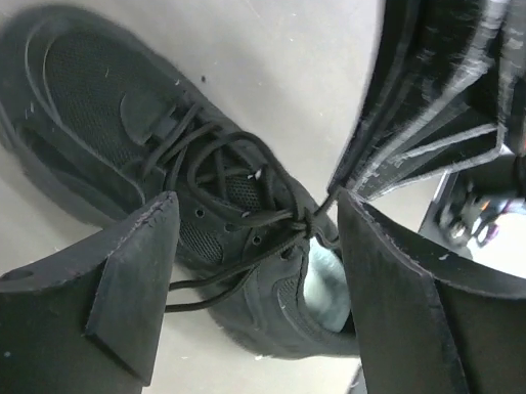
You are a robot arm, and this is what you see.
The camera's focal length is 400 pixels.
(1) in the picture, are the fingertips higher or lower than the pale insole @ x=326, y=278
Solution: higher
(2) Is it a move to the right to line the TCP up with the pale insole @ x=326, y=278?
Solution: yes
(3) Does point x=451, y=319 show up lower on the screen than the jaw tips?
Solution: yes
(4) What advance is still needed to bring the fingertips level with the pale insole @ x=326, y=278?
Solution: roughly 1.2 inches
